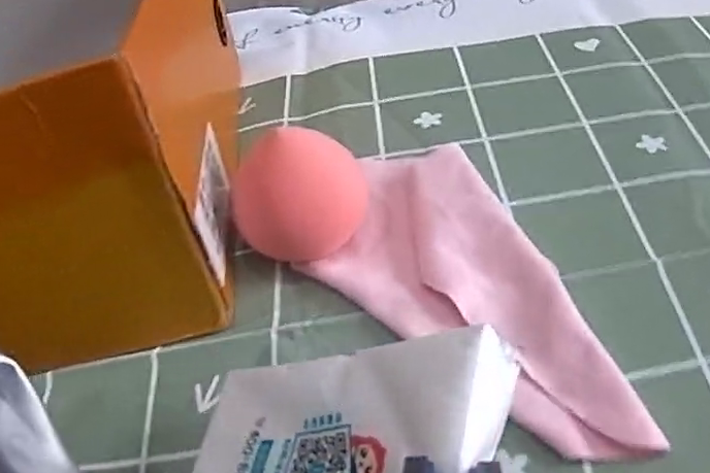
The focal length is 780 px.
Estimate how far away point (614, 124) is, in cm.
33.8
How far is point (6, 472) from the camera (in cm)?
15.7
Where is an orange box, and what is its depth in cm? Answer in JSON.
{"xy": [39, 197], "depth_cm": 21.4}
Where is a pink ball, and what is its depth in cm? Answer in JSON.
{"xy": [297, 193], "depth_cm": 26.8}
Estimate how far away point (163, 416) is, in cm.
24.8
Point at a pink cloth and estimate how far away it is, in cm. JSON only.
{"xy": [434, 258], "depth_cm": 27.5}
